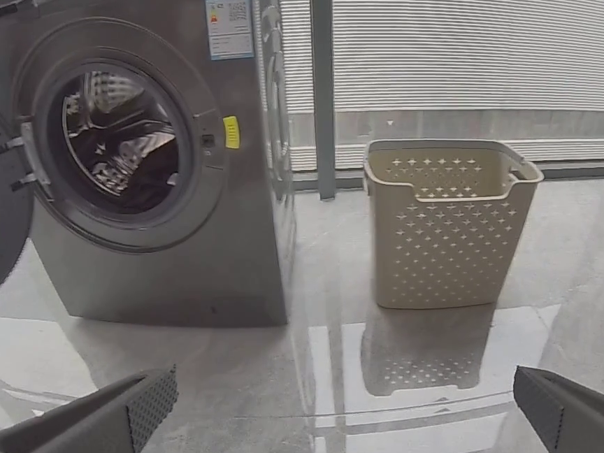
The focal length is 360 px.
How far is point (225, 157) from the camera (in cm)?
60.3
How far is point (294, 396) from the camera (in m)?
0.650
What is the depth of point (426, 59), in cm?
126.0
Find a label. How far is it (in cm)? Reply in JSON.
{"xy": [230, 0], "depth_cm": 48.9}
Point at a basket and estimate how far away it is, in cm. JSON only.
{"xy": [449, 201], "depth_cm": 70.1}
